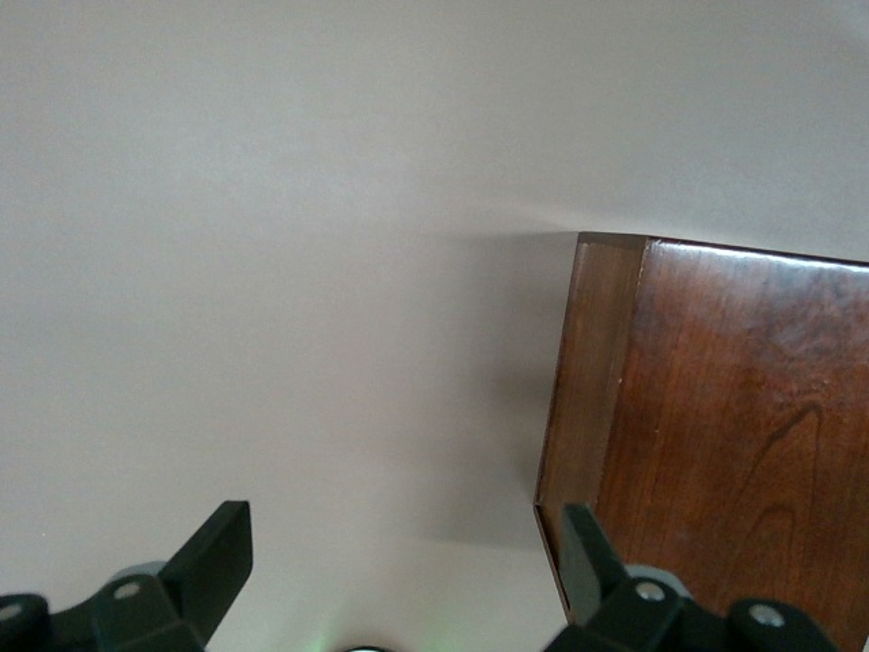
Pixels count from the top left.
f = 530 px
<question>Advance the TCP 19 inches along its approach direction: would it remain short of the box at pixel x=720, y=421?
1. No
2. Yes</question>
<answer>1</answer>
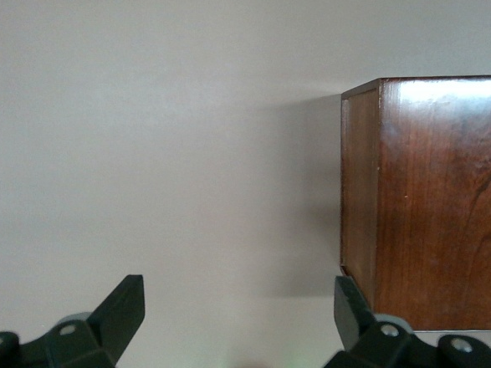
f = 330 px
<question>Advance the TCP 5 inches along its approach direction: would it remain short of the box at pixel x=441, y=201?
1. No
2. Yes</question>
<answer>2</answer>
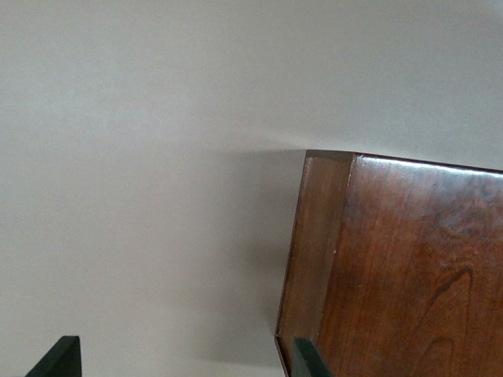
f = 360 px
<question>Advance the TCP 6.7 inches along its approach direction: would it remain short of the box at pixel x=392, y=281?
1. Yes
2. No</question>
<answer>1</answer>
